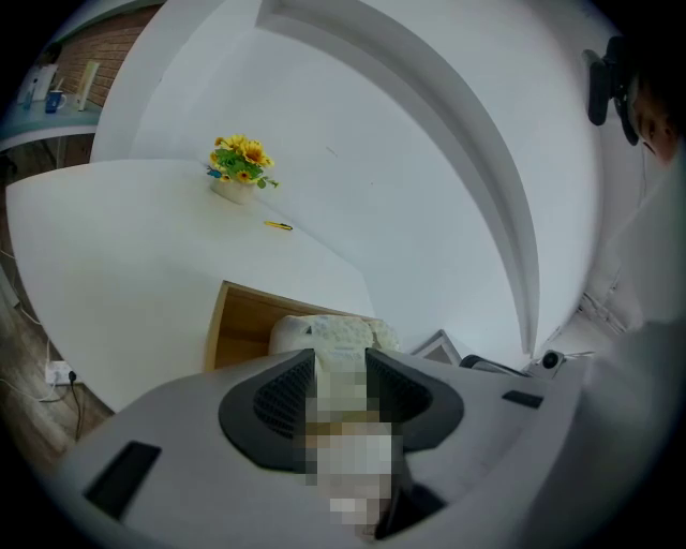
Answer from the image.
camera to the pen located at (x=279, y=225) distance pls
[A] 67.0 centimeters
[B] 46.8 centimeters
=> B
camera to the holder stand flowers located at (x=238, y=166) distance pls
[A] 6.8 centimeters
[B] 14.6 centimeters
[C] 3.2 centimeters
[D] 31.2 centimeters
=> D
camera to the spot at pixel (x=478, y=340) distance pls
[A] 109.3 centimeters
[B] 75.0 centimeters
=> A
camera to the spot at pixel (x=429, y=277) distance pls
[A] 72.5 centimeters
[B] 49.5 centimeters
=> A
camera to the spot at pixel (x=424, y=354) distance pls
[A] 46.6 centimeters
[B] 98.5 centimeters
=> B
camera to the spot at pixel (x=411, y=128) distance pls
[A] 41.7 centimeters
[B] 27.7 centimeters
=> A
